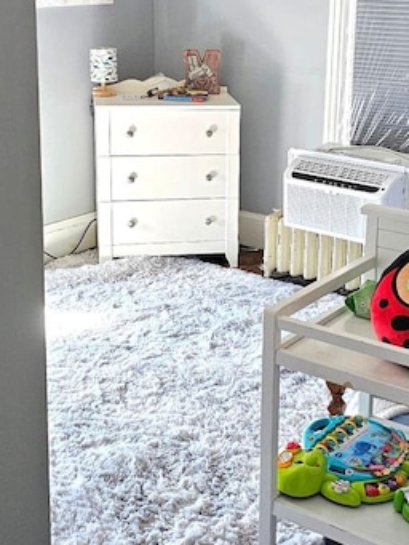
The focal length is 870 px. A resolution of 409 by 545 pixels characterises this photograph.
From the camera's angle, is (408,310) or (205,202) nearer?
(408,310)

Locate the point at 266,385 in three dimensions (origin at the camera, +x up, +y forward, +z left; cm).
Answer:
(-22, 173, -12)

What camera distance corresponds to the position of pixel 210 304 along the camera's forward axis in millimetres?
3850

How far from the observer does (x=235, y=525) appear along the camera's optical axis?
2.42 m

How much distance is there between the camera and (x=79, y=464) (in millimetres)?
2708

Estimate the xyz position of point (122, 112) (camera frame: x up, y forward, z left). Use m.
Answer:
(0.76, 4.09, 0.39)

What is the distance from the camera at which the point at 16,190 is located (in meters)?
1.27

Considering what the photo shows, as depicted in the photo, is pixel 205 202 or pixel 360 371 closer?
pixel 360 371

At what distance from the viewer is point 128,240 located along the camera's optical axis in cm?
431

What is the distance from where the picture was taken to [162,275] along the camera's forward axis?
4168 mm

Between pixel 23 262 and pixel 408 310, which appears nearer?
pixel 23 262

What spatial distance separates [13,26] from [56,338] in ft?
7.91

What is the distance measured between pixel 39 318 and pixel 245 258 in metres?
3.22

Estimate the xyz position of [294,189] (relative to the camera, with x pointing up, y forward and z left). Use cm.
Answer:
(38, 393, -41)

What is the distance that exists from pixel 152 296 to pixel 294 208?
76 centimetres

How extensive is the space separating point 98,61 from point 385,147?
147 centimetres

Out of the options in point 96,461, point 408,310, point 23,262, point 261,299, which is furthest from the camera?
point 261,299

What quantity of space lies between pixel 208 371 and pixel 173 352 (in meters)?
0.22

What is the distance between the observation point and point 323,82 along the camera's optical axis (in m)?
4.18

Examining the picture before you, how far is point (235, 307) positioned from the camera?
12.5 feet

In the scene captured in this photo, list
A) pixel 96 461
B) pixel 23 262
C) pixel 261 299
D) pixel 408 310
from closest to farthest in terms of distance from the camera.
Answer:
pixel 23 262, pixel 408 310, pixel 96 461, pixel 261 299

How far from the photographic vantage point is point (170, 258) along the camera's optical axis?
441 cm

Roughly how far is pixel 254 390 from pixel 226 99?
5.66 ft
